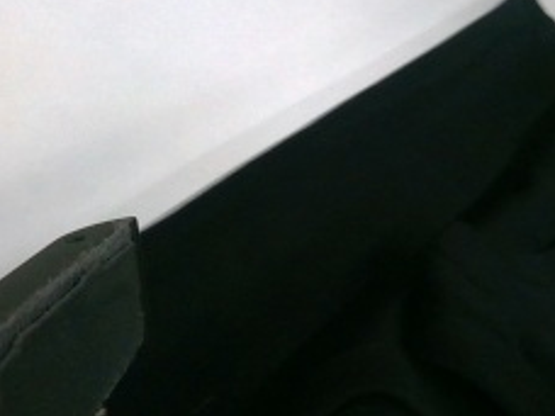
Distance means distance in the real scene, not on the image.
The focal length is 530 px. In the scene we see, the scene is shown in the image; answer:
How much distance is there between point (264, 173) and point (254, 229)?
0.086 feet

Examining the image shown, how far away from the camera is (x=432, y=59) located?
0.287m

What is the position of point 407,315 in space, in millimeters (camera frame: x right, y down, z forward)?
(51, 42, 202)

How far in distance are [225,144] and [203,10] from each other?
0.265 ft

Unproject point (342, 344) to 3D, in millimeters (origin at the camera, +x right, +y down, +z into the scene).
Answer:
(24, 49, 190)

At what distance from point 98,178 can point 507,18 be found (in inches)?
10.69

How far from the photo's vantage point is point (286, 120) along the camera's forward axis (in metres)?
0.243

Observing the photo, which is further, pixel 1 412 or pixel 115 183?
pixel 115 183

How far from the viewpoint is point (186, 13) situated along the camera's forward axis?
262 mm

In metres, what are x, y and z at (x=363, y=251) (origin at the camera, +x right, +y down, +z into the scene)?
(0.035, 0.018, 0.211)

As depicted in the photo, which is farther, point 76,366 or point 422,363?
point 422,363

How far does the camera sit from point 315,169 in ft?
0.742

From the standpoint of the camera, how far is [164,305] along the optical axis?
183 millimetres

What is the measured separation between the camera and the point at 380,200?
22.7cm

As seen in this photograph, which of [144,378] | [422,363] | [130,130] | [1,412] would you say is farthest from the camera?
[130,130]

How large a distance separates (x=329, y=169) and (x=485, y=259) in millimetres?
80

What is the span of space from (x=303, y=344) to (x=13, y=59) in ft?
0.519

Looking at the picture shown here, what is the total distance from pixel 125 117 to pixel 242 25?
0.083 metres

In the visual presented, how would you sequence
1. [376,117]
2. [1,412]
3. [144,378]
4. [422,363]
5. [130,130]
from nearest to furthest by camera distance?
[1,412] → [144,378] → [422,363] → [130,130] → [376,117]

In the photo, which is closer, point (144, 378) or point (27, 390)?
point (27, 390)

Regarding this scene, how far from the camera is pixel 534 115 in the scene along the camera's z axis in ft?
0.940

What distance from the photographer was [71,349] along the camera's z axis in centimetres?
7.3

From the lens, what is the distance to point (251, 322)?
0.187 metres
